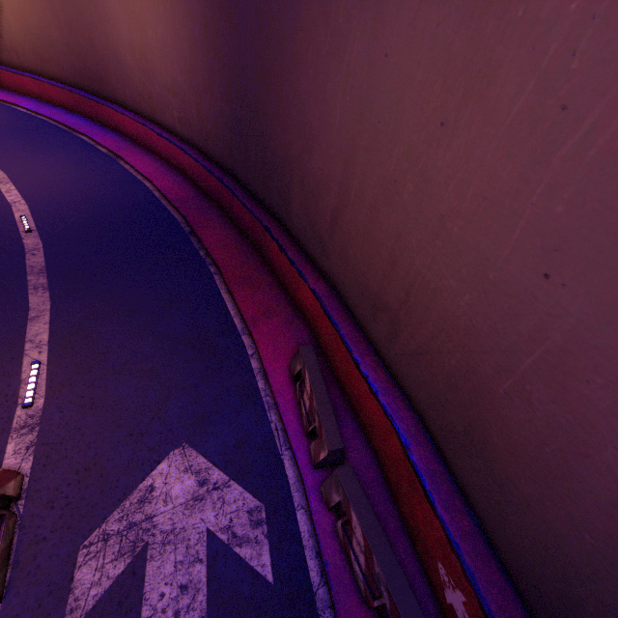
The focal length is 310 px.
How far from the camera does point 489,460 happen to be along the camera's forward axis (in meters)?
4.44

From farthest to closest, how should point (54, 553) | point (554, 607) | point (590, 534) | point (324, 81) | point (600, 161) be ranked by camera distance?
point (324, 81) → point (54, 553) → point (554, 607) → point (590, 534) → point (600, 161)

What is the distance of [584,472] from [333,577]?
4.08 meters

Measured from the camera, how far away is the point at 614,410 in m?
2.95

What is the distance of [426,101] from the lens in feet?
14.9

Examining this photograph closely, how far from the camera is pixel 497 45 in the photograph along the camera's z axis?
11.5 feet

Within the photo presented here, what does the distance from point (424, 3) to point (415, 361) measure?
17.8 feet

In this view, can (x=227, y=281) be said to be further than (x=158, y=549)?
Yes

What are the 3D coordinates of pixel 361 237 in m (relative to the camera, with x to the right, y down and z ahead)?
(1.14, -1.57, 6.72)

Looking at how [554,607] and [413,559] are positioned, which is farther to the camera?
[413,559]

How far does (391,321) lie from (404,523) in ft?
12.4

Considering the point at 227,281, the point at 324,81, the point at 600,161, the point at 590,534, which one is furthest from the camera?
the point at 227,281

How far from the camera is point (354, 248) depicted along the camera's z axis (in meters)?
7.06

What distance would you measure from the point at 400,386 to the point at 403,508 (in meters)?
2.19

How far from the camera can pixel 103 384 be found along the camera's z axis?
705 cm

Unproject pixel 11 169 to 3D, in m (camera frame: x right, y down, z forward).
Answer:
(-13.18, -6.17, 13.67)

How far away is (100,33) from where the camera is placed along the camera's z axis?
1578 centimetres

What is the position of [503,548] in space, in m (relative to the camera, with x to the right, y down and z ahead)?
(2.74, 3.38, 4.36)

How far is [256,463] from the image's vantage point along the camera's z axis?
6.27m

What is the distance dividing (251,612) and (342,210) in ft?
24.8

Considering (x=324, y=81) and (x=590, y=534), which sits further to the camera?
(x=324, y=81)

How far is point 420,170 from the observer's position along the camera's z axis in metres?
4.86

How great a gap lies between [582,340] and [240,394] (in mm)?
6314
